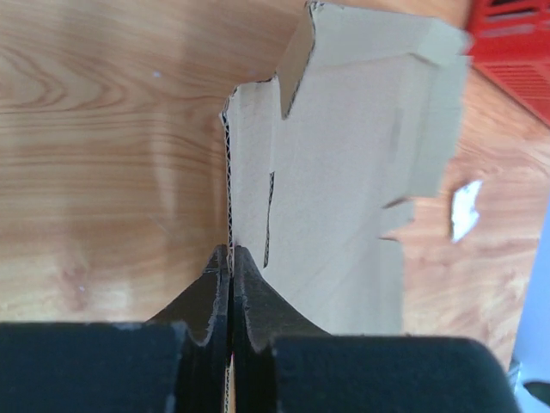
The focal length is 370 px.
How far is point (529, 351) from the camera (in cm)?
71.9
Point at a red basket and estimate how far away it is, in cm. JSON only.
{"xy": [532, 33], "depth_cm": 31.4}
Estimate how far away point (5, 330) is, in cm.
3.2
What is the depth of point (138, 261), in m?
0.21
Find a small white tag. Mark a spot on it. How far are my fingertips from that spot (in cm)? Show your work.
Where the fingertips would meet: at (230, 253), depth ~ 14.9 cm
Small white tag: at (464, 214), depth ~ 43.8 cm
Ahead = object depth - fingertip depth = 43.8 - 14.9 = 28.9 cm
Right of the fingertips ~ 27.5 cm
Down from the fingertips ~ -1.2 cm
Distance = sqrt(ahead**2 + right**2 + down**2) = sqrt(28.9**2 + 27.5**2 + (-1.2)**2) = 39.9 cm
